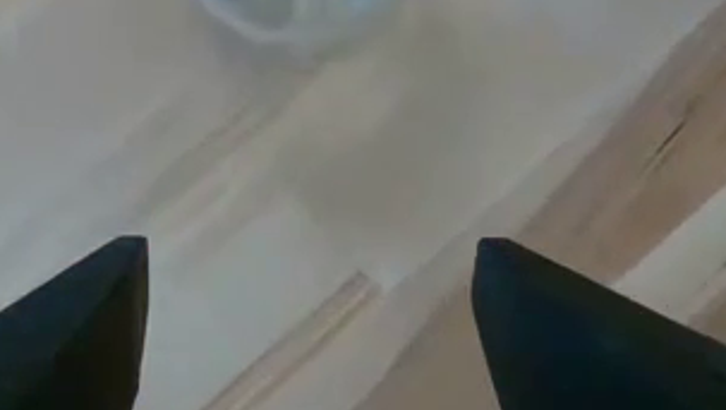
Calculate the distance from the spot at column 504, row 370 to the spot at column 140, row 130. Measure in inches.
6.1 in.
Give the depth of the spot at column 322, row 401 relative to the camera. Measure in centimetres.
24.7 cm.
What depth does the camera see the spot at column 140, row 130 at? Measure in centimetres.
22.5 cm.
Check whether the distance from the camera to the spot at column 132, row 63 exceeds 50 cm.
No.
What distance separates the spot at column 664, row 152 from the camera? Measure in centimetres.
25.2 cm.
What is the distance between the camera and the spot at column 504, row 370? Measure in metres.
0.102 m.
